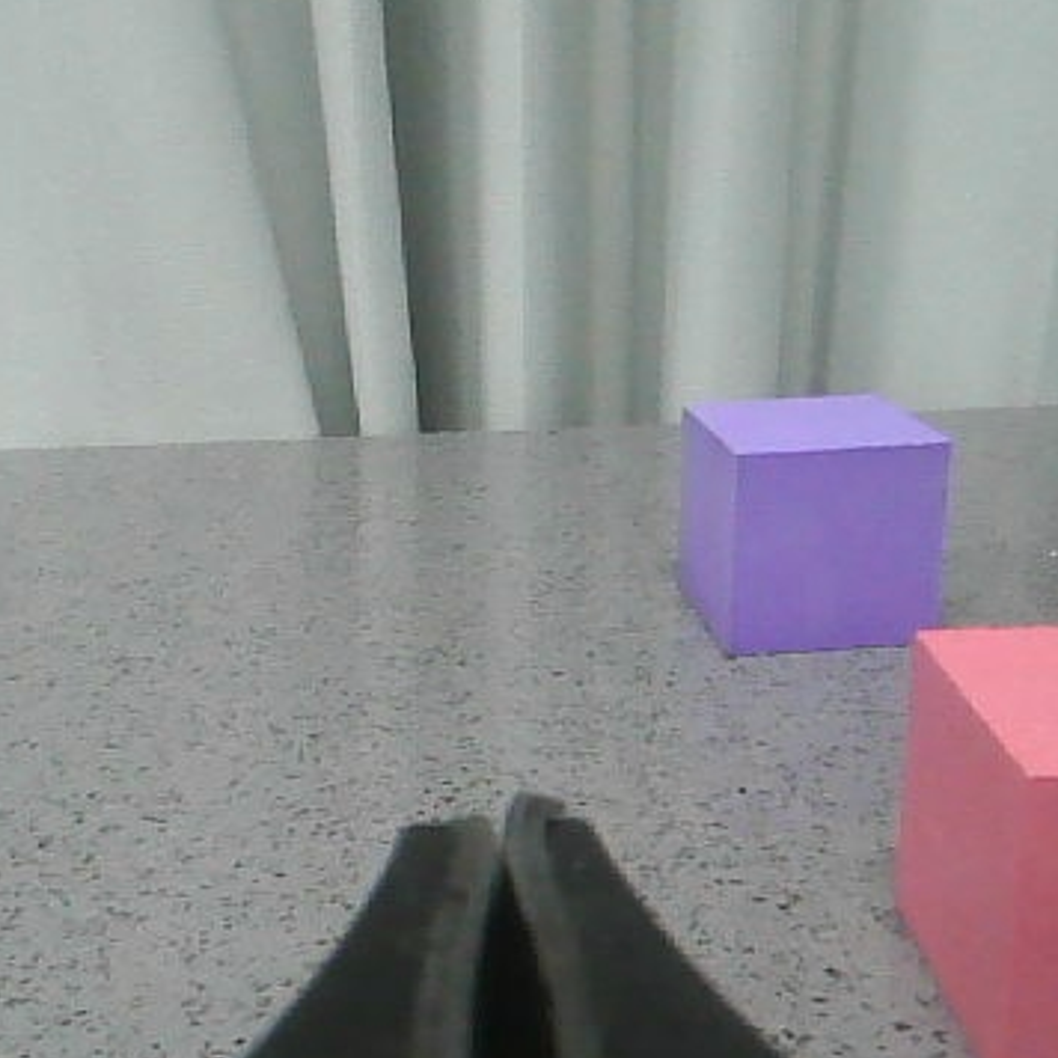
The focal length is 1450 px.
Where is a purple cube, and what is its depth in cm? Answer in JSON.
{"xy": [809, 494], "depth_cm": 39.8}
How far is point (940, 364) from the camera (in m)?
0.682
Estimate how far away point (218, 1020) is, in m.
0.264
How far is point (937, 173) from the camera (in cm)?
65.1
